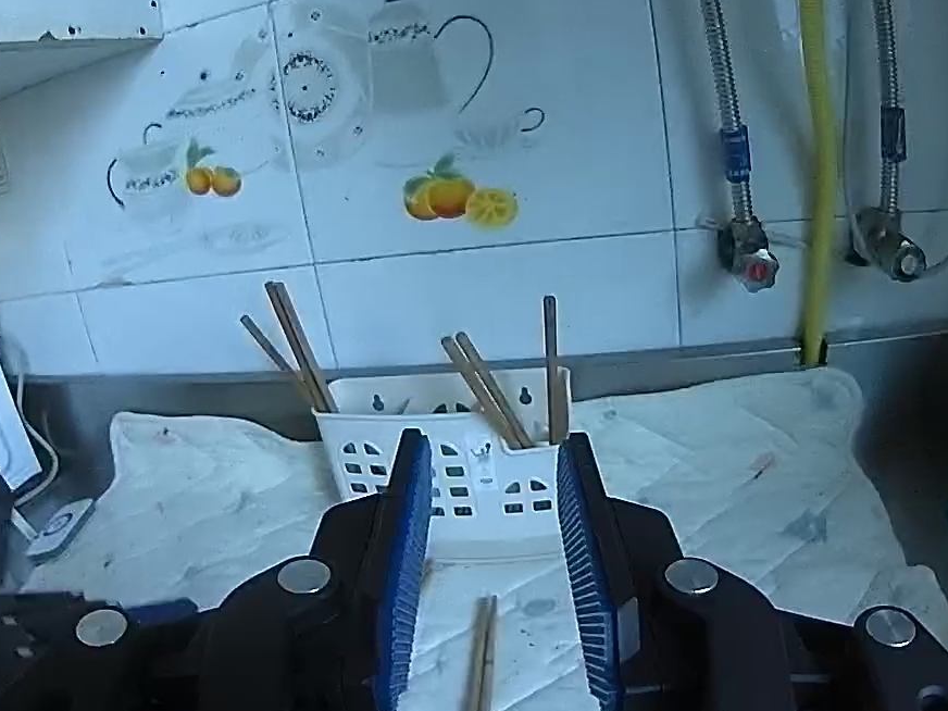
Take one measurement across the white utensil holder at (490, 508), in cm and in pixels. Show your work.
True size ≈ 15.4 cm
Opposite edges: (433, 373), (441, 559)
Size in the image = √((441 - 433)² + (559 - 373)²) = 186 px
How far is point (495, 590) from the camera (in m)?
0.474
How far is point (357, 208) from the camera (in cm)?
60.0
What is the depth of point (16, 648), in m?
0.209
